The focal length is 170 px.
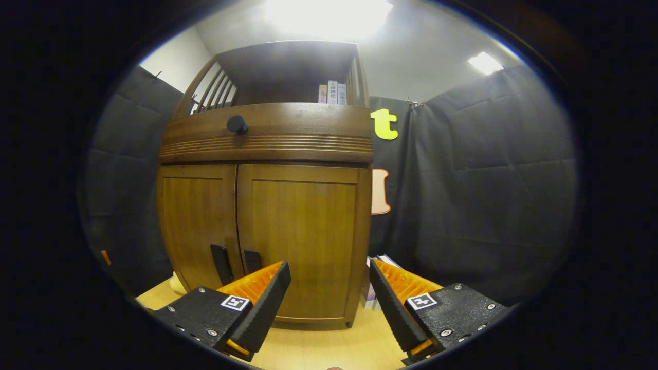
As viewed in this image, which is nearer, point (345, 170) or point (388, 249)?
point (345, 170)

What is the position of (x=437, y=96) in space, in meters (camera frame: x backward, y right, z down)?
(-0.781, 0.737, -0.727)

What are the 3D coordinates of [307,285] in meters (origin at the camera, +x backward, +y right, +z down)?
(-0.355, -0.058, 0.283)

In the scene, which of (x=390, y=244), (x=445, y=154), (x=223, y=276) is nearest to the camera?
(x=223, y=276)

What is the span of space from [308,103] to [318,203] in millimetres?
266

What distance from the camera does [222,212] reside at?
1.096 ft

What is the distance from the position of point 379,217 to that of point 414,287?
3.146ft

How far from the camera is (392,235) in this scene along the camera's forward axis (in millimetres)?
1012

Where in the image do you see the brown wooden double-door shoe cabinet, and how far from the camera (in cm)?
(267, 216), 34.2 cm

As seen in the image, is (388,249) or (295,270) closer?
(295,270)

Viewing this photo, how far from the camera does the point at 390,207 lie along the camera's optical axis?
1.01m

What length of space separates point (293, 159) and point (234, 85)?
766mm

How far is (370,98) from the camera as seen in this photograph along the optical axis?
1072mm

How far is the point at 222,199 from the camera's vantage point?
333mm

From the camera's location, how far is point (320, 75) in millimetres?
597

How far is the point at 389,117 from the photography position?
1.06 m

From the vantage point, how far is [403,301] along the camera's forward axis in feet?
0.23

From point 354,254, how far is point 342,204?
0.14 m
